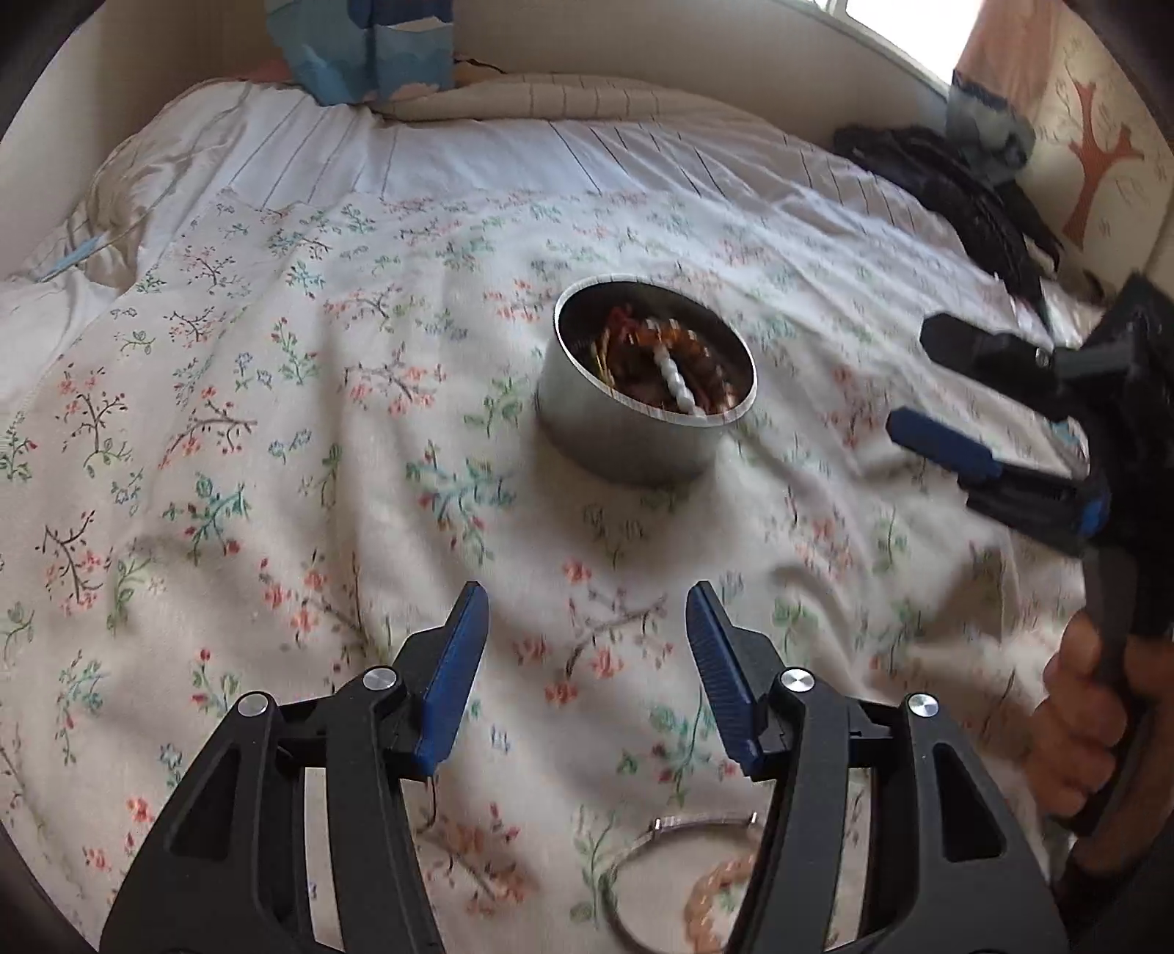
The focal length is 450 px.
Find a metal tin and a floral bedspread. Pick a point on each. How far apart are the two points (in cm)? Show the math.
Metal tin: pixel (629, 442), depth ≈ 18.4 cm
Floral bedspread: pixel (266, 468), depth ≈ 17.6 cm
Offset across the image ≈ 16.9 cm
Depth offset = 18.4 − 17.6 = 0.8 cm
Total distance = √(offset across the image² + depth offset²) = √(16.9² + 0.8²) = 16.9 cm
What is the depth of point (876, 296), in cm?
34.8
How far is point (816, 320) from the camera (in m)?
0.280
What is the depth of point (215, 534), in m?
0.140
